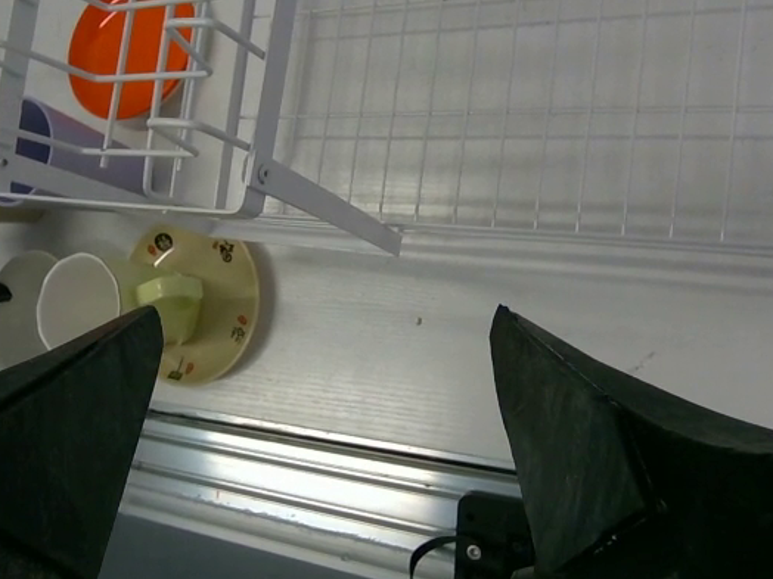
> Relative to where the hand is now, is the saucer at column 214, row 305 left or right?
Left.
